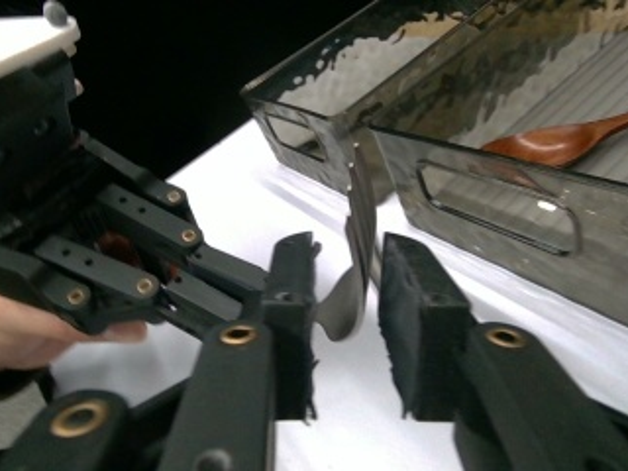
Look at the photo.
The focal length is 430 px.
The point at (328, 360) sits 23.0 cm from the camera.
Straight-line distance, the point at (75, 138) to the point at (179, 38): 59.9 cm.
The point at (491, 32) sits 26.0 cm from the camera.
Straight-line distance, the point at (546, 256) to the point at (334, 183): 17.6 cm.
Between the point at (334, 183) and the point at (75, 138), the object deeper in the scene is the point at (334, 183).
